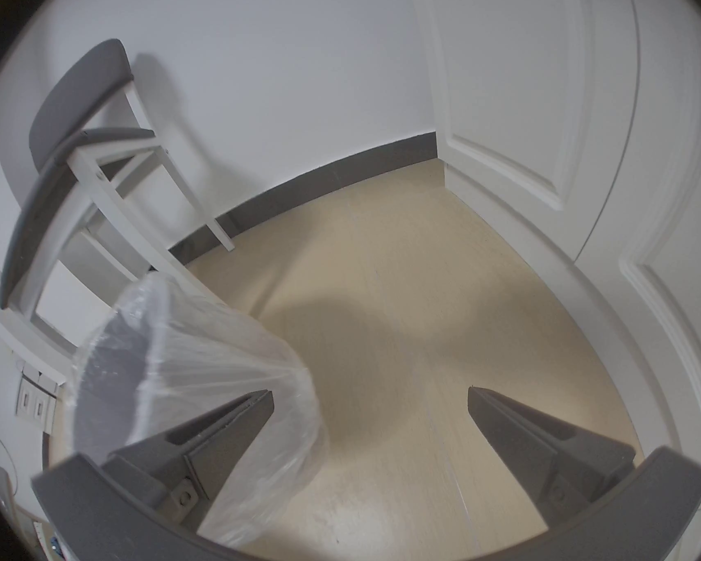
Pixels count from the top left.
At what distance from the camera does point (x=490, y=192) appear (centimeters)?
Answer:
34.0 centimeters, roughly.
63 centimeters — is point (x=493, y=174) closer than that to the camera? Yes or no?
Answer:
Yes.
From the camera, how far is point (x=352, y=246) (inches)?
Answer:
18.9 inches.
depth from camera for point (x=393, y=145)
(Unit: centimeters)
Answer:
It's about 61.4 centimeters away.
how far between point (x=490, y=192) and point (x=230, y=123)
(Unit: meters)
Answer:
About 0.684 meters apart.
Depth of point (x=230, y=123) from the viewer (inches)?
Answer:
18.8 inches.
